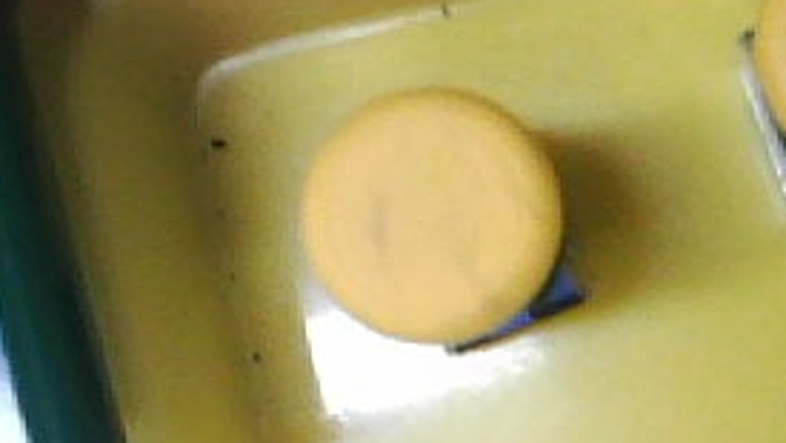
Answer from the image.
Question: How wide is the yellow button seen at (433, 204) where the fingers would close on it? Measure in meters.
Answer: 0.037 meters

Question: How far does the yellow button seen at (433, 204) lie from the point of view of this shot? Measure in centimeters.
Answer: 20.2 centimeters

